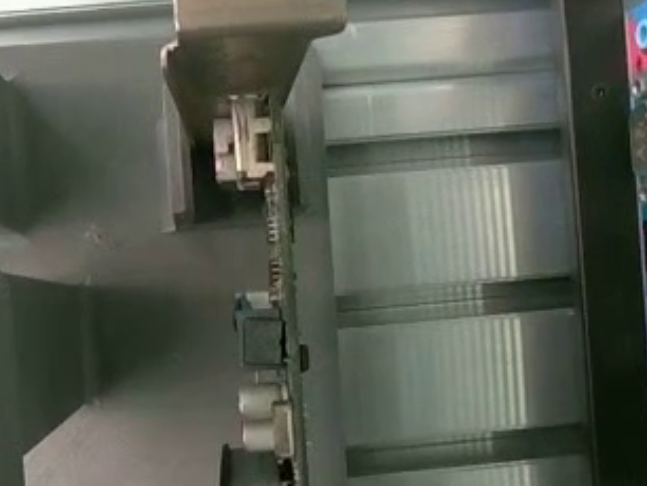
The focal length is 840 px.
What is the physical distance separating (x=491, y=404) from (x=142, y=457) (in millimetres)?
93

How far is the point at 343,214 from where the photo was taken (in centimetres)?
22.4

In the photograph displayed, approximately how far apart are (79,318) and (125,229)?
0.084 feet

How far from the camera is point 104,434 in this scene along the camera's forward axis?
0.669 ft

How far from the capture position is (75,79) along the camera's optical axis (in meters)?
0.210

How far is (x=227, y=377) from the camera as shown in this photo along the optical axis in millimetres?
209

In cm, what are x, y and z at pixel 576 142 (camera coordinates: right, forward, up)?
(6.1, 21.3, 2.4)

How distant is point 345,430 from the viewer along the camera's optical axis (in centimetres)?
21.9

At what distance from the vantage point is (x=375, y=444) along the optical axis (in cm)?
22.0

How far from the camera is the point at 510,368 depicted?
22.5 centimetres

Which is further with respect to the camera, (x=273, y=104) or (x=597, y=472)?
(x=597, y=472)

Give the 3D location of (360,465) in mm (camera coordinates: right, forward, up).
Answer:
(10, 219, -59)

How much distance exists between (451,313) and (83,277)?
0.096 m

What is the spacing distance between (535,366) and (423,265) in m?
0.040

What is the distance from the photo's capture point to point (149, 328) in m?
0.208

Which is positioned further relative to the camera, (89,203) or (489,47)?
(489,47)

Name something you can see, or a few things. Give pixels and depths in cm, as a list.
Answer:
- gpu [288, 427]: 13.6 cm
- holder post [246, 26]: 9.4 cm
